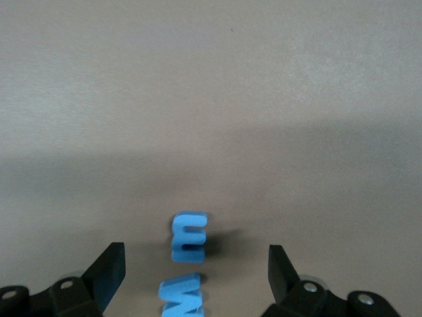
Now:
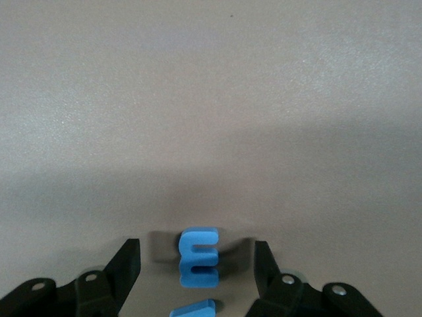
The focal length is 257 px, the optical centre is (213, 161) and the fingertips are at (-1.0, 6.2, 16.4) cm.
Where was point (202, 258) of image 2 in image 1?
[192, 238]
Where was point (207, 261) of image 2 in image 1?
[196, 240]
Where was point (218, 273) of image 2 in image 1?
[204, 250]
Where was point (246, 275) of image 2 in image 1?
[228, 253]
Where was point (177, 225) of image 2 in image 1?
[170, 208]
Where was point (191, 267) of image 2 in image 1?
[182, 245]
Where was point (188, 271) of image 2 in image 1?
[179, 248]
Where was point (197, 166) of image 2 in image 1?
[192, 158]
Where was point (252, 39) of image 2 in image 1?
[248, 52]
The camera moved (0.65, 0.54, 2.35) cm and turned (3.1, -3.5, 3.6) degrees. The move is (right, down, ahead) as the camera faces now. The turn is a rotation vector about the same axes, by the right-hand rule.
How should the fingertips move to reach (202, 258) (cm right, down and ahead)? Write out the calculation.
In image 1: (192, 238)
Lens distortion: small
With the camera's turn undone = (192, 238) rotated by (-3.1, 3.5, -3.6) degrees = (213, 254)
Disparity in x = 213 - 202 = 11 px
Pixels from centre = 213 - 213 = 0 px
Depth = (focal length * move right - pixels from centre * move ahead) / disparity = (257 * 0.65 - 0 * 2.35) / 11 = (167.05 - 0) / 11 = 167.05 / 11 = 15.2 cm
Right of the camera = (x - centre x) * depth / focal length = (202 - 213) * 15.2 / 257 = -0.7 cm
Down from the camera = (y - centre y) * depth / focal length = (258 - 161) * 15.2 / 257 = 5.7 cm
Offset = (right, down, depth) - fingertips = (-0.7, 5.7, 15.2) - (-1.0, 6.2, 16.4) = (0.3, -0.5, -1.2) cm
Would the fingertips close on that exact spot? yes
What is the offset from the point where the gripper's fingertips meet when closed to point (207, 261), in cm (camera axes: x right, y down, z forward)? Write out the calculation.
In image 1: (196, 240)
Lens distortion: small
With the camera's turn undone = (196, 240) rotated by (-3.1, 3.5, -3.6) degrees = (217, 256)
Disparity in x = 217 - 207 = 10 px
Pixels from centre = 217 - 213 = 4 px
Depth = (focal length * move right - pixels from centre * move ahead) / disparity = (257 * 0.65 - 4 * 2.35) / 10 = (167.05 - 9.4) / 10 = 157.65 / 10 = 15.8 cm
Right of the camera = (x - centre x) * depth / focal length = (207 - 213) * 15.8 / 257 = -0.4 cm
Down from the camera = (y - centre y) * depth / focal length = (261 - 161) * 15.8 / 257 = 6.1 cm
Offset = (right, down, depth) - fingertips = (-0.4, 6.1, 15.8) - (-1.0, 6.2, 16.4) = (0.6, -0.1, -0.6) cm
Would the fingertips close on that exact spot? yes
